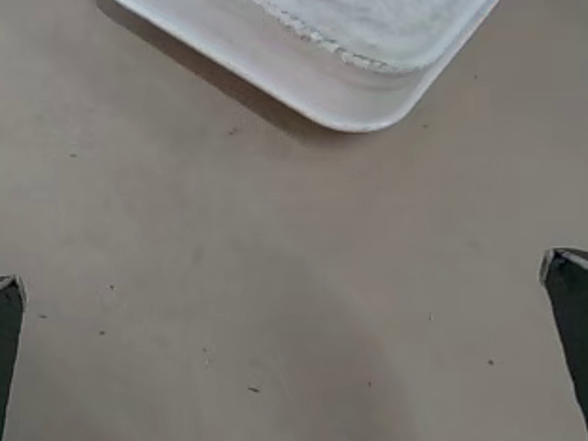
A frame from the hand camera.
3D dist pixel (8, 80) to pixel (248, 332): 7.5 centimeters
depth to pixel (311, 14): 15.6 centimeters
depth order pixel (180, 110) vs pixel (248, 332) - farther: Pixel (180, 110)
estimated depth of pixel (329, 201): 16.2 centimeters
